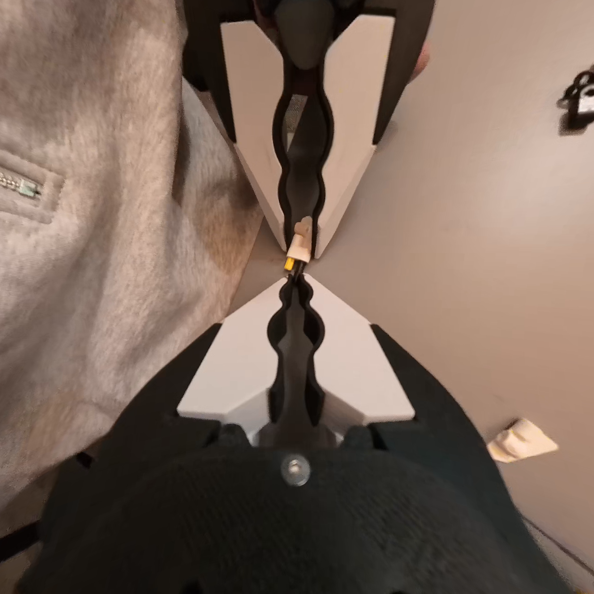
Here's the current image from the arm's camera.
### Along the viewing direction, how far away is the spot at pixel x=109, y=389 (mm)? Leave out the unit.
152

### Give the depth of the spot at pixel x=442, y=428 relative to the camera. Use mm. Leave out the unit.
61

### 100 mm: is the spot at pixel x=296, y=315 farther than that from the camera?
Yep

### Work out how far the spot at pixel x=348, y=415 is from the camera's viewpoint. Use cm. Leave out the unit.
6.6

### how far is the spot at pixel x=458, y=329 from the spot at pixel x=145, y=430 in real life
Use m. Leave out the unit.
0.135

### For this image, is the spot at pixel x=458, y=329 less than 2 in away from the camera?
Nope

